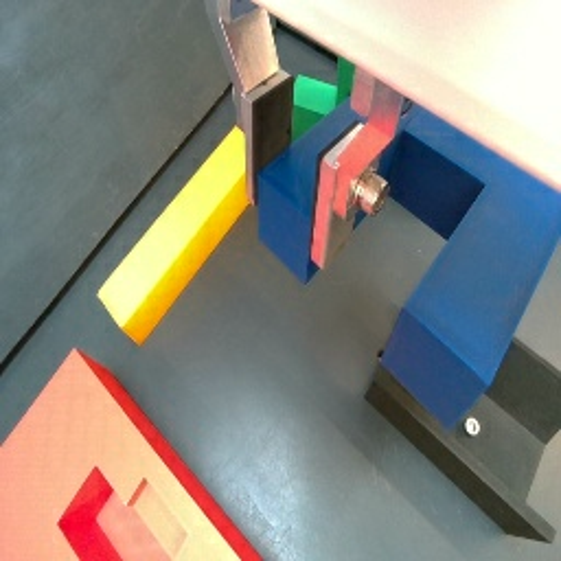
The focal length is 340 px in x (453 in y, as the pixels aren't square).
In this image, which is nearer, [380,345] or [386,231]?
[380,345]

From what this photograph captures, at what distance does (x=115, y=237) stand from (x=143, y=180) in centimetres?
5.4

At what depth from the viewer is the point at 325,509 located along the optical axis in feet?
0.843

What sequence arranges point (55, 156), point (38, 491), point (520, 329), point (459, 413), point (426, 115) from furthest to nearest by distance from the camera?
point (55, 156), point (520, 329), point (38, 491), point (426, 115), point (459, 413)

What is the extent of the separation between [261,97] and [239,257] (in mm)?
200

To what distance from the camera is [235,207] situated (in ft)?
1.103

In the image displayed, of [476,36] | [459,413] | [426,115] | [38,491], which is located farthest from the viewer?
[38,491]

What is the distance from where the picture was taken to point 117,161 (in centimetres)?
34.6

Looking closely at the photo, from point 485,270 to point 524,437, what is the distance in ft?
0.600

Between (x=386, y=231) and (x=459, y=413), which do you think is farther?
(x=386, y=231)

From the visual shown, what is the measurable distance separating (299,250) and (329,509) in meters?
0.174

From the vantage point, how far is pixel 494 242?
0.465ft

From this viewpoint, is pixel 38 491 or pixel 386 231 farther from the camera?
pixel 386 231

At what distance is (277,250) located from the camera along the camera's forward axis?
6.67 inches

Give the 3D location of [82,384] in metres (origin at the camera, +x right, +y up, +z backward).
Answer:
(-0.140, -0.056, -0.249)

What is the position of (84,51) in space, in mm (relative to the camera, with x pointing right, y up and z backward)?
(-179, 164, -322)

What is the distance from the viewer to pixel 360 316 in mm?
304

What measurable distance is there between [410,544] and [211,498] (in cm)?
14.8

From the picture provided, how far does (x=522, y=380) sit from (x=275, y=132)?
9.13 inches

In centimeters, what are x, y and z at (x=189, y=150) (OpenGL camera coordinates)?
(-9.5, 11.2, -38.4)

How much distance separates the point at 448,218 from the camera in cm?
18.0

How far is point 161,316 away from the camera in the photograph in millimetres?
319

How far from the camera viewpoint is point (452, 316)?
0.125 meters
